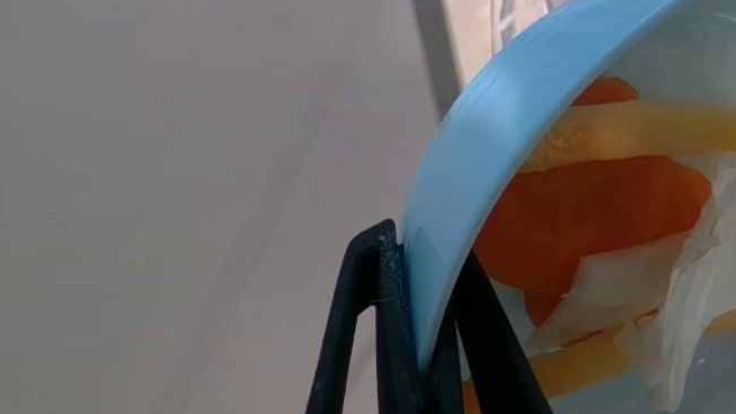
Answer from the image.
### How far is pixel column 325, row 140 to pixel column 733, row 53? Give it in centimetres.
23.0

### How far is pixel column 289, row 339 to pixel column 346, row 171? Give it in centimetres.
8.8

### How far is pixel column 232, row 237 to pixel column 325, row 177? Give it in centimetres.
5.7

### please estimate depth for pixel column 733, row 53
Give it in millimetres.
132

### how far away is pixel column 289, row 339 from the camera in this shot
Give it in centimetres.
32.6

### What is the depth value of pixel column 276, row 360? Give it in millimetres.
325

